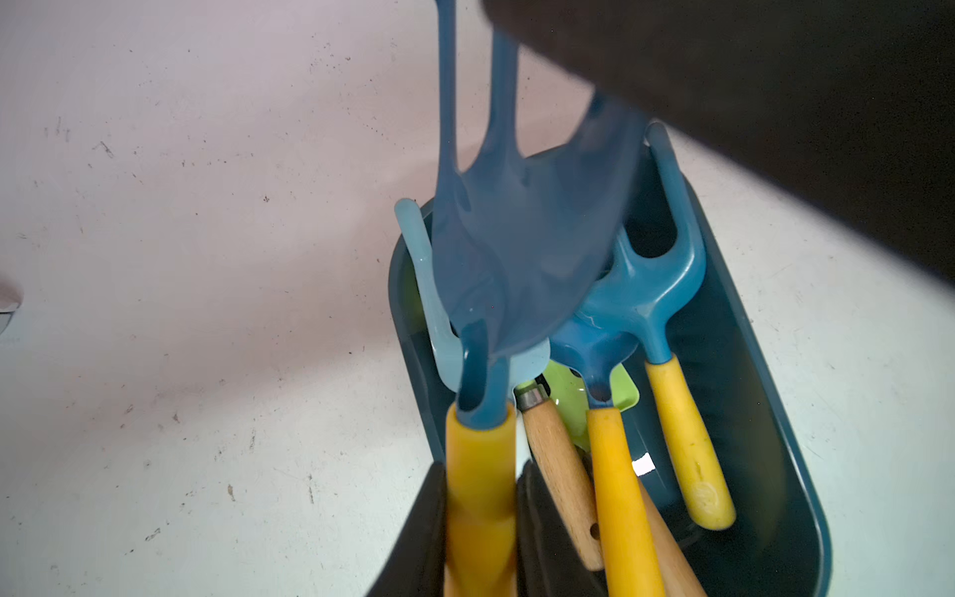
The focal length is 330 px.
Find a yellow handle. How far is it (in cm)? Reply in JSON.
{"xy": [701, 479], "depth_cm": 19.1}
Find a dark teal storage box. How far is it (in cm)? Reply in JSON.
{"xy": [771, 556], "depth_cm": 17.6}
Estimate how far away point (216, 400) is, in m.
0.231
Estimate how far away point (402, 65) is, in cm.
25.0
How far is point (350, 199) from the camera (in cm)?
24.2
